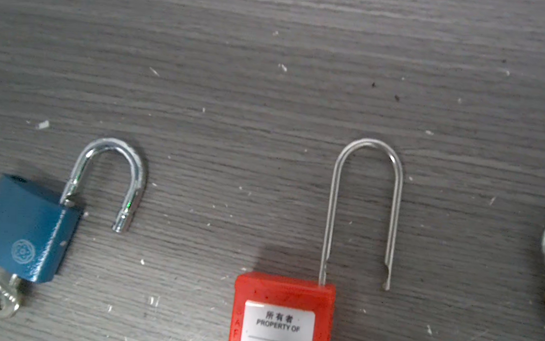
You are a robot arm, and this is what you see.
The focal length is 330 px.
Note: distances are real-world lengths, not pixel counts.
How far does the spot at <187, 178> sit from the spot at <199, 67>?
4.8 centimeters.
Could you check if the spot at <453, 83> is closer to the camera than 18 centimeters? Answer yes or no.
Yes.
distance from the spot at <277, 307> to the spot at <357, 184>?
5.8 centimeters.
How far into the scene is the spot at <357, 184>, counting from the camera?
14.0 centimeters.
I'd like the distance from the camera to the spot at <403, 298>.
12.8 centimeters.
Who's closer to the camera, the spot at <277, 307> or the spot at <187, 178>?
The spot at <277, 307>.
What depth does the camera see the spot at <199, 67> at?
16.7 centimeters.
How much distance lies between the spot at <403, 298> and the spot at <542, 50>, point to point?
11.0 centimeters.
